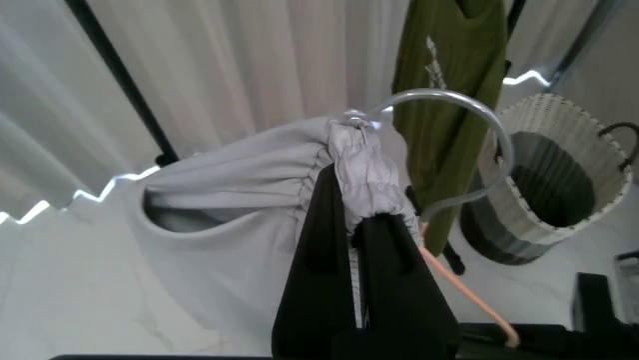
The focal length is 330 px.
Q1. Along the viewing direction, how far away is the spot at pixel (67, 67)? Use m.
A1. 1.1 meters

Q2. How far off is the spot at pixel (350, 66) from the spot at pixel (531, 301)? Use m.
A2. 1.1 meters

Q3. Find out if the spot at pixel (531, 301) is farther than 3 meters from the camera
A3. Nope

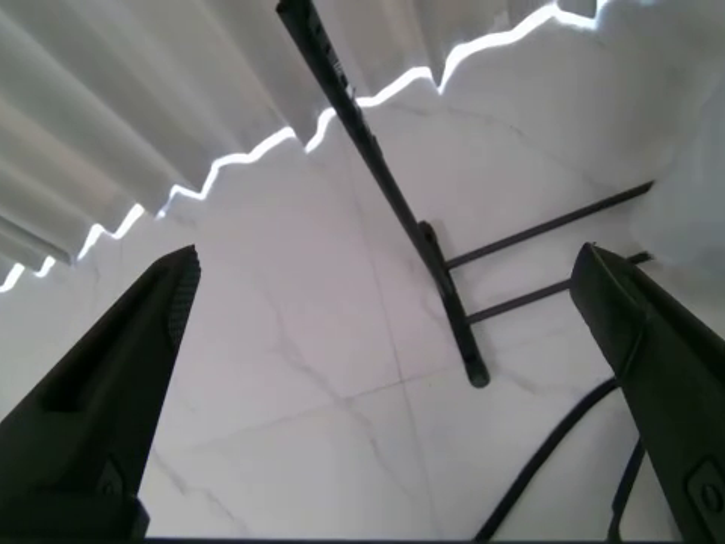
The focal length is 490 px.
Q4. Along the viewing direction, how far away is the spot at pixel (101, 154)? Use m.
A4. 1.4 meters

Q5. How far off is the spot at pixel (101, 154) from the spot at pixel (307, 301)? Use m.
A5. 0.8 meters

Q6. Find out if the spot at pixel (381, 455) is farther than 1.8 meters from the camera
A6. Nope

